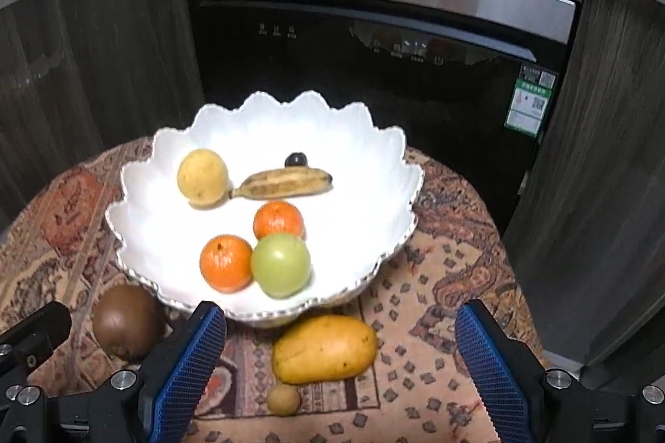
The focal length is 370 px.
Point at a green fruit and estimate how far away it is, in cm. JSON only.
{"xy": [280, 256], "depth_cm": 27.0}
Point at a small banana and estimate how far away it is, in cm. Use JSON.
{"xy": [286, 181], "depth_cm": 36.2}
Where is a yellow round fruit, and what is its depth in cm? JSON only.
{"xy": [201, 176], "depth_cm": 33.8}
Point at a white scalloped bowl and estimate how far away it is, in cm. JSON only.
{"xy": [358, 224], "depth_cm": 34.9}
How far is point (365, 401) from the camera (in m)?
0.236
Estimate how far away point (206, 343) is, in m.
0.096
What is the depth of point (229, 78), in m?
0.608
